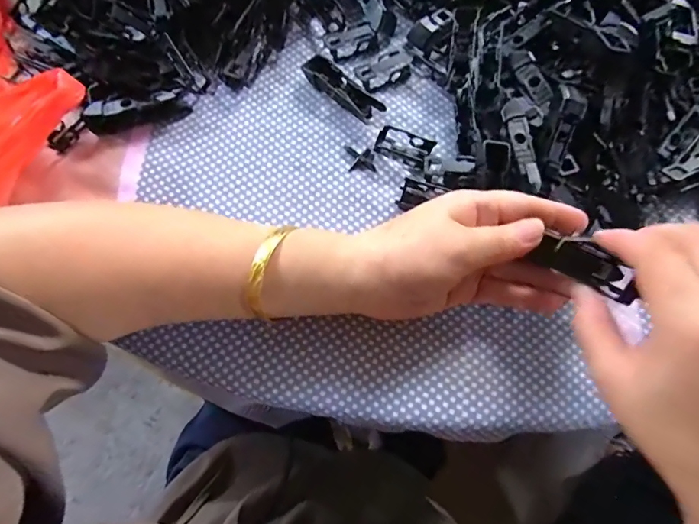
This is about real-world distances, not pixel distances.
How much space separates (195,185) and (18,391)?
153mm

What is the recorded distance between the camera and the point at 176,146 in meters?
0.304

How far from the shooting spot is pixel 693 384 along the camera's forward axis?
165mm

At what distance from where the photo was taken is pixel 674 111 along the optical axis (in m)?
0.265

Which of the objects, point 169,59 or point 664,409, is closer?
point 664,409

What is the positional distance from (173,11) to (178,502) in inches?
16.56

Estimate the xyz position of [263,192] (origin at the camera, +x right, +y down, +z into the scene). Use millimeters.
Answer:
(-57, -47, 293)

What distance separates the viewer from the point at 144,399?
1032 mm

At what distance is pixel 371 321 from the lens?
0.261 metres

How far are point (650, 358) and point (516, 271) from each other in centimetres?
8.1

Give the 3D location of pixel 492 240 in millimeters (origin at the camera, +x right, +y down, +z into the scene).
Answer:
(74, -11, 218)

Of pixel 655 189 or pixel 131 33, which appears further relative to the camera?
pixel 131 33

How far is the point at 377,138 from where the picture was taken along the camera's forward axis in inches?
11.62

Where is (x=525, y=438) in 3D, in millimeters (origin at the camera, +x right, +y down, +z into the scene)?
(239, 239, 572)

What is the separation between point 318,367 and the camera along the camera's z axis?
255mm

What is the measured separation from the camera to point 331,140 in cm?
30.2

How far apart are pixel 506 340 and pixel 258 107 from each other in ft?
0.762

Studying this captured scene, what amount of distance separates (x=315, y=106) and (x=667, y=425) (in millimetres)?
276

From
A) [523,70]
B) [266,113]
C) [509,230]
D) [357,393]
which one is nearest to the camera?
[509,230]

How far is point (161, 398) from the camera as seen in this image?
1.037 m

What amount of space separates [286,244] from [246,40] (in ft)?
0.602

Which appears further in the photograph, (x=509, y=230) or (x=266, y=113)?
(x=266, y=113)

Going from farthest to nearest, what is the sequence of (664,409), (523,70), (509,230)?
(523,70) > (509,230) > (664,409)
